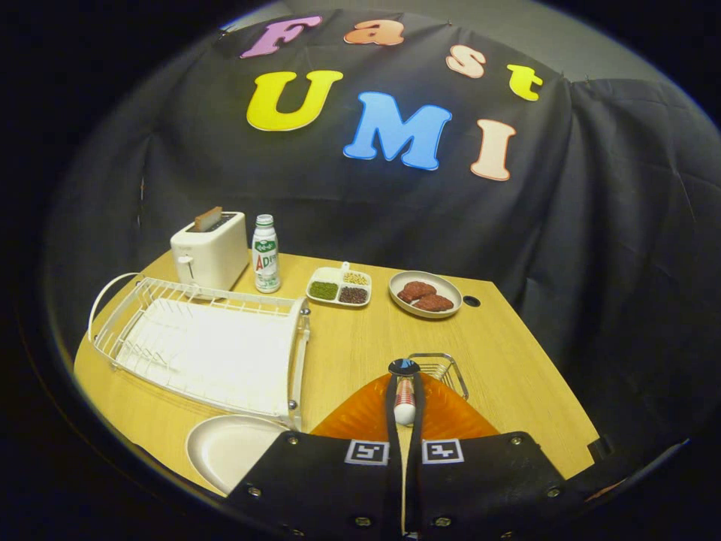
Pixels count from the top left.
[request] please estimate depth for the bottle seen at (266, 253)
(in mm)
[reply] That's 487 millimetres.
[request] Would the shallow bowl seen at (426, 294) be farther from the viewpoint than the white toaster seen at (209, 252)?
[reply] yes
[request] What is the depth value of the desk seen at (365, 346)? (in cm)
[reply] 43.1 centimetres or so.
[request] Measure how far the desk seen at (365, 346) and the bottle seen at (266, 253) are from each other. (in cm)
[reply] I'd say 28.8 centimetres.
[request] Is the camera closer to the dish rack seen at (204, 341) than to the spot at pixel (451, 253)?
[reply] yes
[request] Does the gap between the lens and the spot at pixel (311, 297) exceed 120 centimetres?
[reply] no
